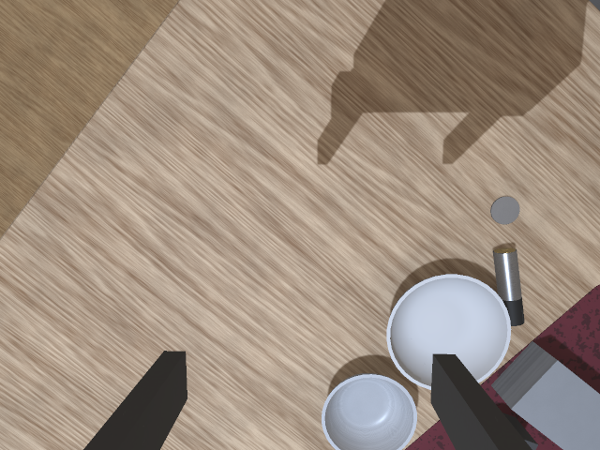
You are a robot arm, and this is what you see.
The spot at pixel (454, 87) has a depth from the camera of 324 millimeters.
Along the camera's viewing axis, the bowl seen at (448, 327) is 350 millimeters out.
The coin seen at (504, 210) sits 336 millimeters from the camera.
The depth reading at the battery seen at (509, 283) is 329 millimeters.
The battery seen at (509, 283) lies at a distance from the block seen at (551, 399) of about 101 millimeters.
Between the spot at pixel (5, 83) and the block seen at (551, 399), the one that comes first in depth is the block seen at (551, 399).
